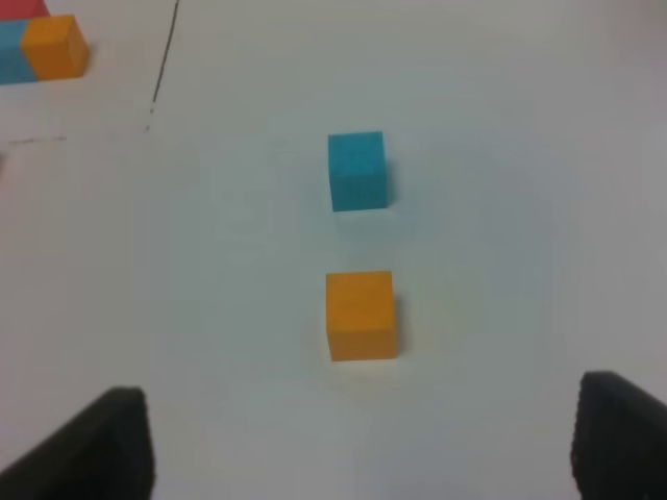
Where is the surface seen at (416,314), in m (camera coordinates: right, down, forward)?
(0.055, 0.038, 0.402)

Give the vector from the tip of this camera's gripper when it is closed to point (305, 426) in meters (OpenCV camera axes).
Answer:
(-0.019, 0.068, 0.240)

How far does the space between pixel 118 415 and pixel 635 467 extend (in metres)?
0.09

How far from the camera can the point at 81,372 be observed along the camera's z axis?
0.39 meters

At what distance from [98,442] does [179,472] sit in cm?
26.4

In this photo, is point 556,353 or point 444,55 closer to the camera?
point 556,353

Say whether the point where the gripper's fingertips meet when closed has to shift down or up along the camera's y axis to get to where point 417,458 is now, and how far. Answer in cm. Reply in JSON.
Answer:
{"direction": "down", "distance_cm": 8.1}

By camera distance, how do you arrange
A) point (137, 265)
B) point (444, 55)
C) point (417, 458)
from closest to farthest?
1. point (417, 458)
2. point (137, 265)
3. point (444, 55)

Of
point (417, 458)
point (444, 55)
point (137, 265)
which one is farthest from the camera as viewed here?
point (444, 55)

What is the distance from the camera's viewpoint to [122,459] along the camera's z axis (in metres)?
0.11

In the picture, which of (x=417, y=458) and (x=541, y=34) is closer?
(x=417, y=458)

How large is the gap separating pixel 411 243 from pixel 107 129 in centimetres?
28.0

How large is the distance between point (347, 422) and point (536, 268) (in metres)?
0.17

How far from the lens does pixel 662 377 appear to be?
365 mm

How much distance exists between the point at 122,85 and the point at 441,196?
1.015ft

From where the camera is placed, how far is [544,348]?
382 mm

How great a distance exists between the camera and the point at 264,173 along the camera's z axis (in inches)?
19.33

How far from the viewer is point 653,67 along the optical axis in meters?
0.54

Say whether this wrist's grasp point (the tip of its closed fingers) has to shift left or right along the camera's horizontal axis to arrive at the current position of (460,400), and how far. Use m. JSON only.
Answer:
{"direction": "right", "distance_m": 0.070}

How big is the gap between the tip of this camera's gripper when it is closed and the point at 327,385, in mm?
259

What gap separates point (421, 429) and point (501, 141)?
0.25 metres

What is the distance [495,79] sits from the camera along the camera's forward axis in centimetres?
54.6

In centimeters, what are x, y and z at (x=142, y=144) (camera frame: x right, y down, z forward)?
(-15.6, -9.1, 52.0)

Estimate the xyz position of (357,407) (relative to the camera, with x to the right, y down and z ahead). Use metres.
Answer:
(0.016, 0.089, 0.365)

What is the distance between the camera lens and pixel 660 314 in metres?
0.39

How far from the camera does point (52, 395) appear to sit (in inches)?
15.03

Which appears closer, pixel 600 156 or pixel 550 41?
pixel 600 156
